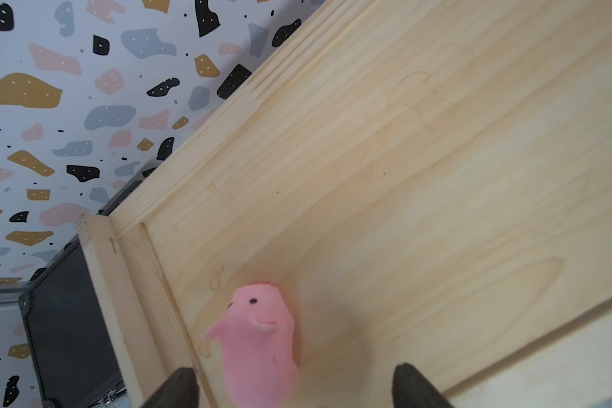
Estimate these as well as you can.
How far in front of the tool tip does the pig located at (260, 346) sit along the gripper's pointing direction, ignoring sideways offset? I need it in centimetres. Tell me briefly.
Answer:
1.6 cm more.
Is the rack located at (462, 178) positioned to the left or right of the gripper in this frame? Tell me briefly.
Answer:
Right for the rack located at (462, 178).
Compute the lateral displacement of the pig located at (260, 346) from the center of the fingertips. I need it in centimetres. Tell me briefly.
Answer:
Just about 1.4 cm left.
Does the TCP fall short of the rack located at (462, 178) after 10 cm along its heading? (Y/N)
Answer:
N
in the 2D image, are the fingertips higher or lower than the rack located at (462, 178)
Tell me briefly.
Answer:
In the 2D image, the fingertips appear lower than the rack located at (462, 178).
